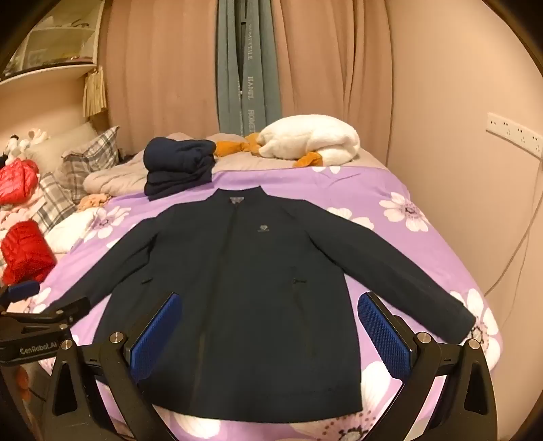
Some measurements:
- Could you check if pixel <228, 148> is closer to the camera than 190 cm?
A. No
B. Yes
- B
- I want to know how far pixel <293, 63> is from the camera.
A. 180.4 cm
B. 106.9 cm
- B
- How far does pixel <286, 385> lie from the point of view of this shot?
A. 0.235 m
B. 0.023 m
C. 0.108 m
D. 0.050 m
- A
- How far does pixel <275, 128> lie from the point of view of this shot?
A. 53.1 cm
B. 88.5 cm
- B
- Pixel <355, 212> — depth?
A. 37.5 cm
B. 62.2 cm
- B
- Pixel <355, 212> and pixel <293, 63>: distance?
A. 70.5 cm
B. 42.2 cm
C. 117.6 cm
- C
